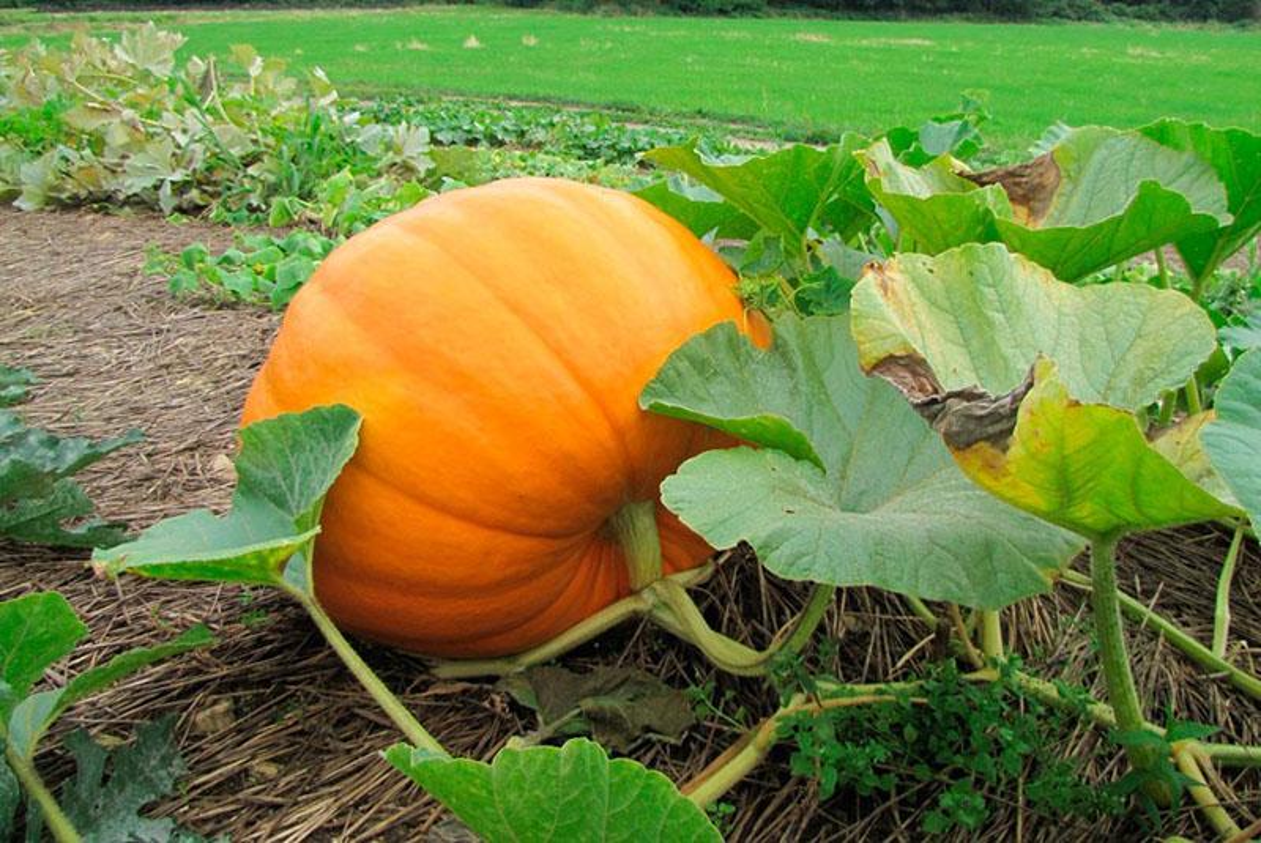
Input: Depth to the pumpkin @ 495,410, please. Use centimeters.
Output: about 160.2 centimeters
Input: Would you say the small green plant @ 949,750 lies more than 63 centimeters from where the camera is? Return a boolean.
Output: true
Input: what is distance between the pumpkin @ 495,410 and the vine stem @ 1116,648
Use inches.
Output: about 22.9 inches
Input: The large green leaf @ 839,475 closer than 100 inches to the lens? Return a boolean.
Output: true
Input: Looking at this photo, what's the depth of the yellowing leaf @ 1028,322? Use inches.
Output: about 57.4 inches
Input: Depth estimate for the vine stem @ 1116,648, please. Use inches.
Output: about 55.4 inches
